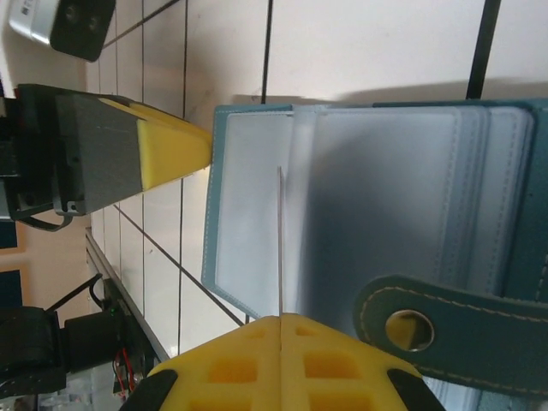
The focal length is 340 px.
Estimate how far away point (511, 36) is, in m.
0.084
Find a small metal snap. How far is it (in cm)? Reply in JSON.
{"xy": [409, 330], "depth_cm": 8.2}
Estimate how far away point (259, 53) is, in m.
0.168
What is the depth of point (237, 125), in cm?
16.8
